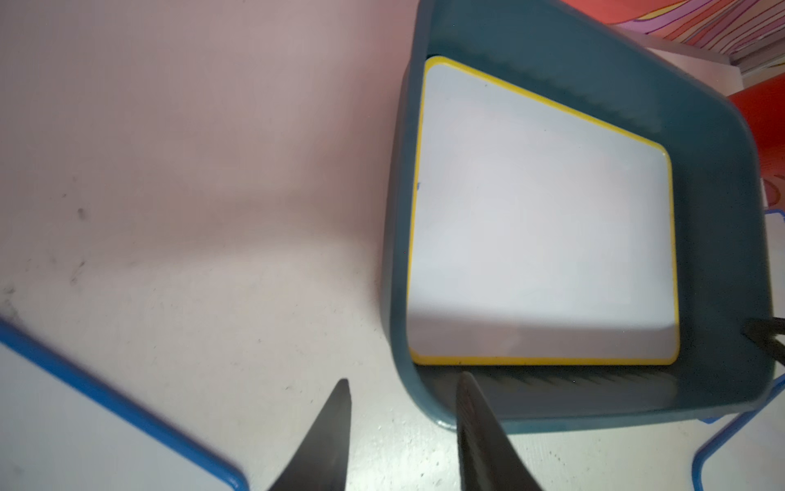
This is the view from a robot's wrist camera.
> Identify the one nearer the gripper fingertips: the dark teal storage box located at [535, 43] or the blue-rimmed whiteboard located at [80, 440]. Answer in a sentence.
The blue-rimmed whiteboard is closer.
